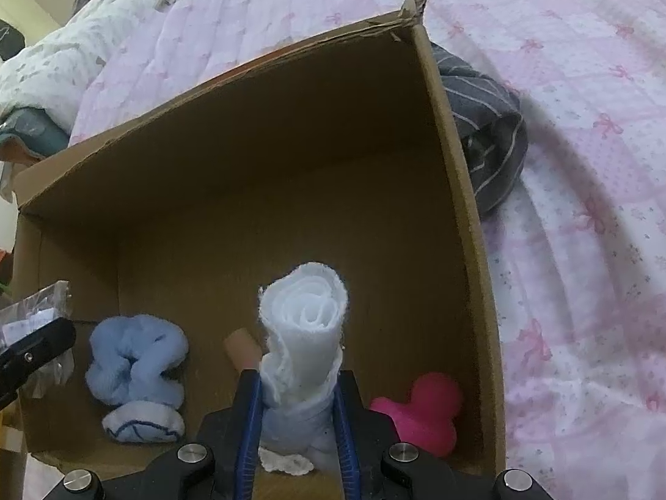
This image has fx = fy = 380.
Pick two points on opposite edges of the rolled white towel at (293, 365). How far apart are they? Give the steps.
Actual size ≈ 2.3 cm
Edge pixels: (260, 363), (341, 368)
Size in pixels = √((341 - 260)² + (368 - 363)²) = 81 px
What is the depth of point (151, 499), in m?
0.061
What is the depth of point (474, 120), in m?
0.193
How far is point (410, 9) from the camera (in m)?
0.109
